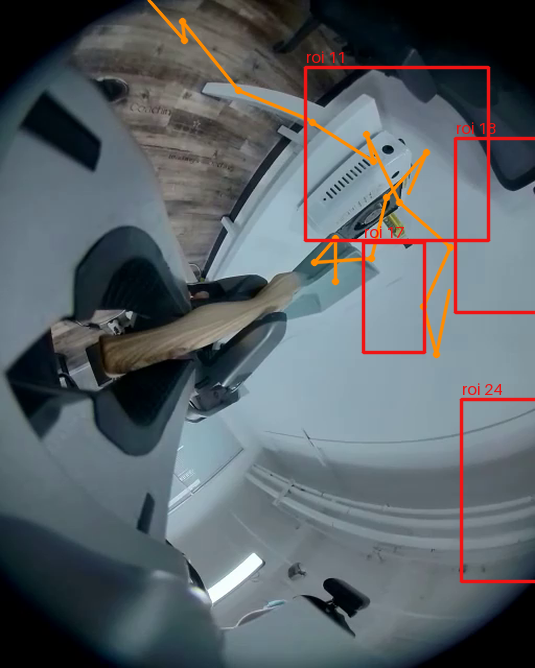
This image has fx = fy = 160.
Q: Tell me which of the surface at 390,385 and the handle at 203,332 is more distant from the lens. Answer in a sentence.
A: The farther one is the surface at 390,385.
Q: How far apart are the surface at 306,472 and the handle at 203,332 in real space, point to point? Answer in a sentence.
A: The distance is about 119.8 inches.
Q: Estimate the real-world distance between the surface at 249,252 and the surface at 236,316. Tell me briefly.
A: Around 15.2 inches, point to point.
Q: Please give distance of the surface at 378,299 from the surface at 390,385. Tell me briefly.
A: Somewhere around 21.9 inches.
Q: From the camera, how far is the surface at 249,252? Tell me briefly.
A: 16.2 inches, roughly.
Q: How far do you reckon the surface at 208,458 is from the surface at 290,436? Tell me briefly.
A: ~62.5 inches
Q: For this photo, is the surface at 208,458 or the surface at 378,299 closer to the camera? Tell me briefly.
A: Should be the surface at 378,299.
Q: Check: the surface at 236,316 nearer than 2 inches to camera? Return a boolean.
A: false
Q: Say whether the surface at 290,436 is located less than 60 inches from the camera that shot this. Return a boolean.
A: false
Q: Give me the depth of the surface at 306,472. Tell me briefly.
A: Somewhere near 80.6 inches.
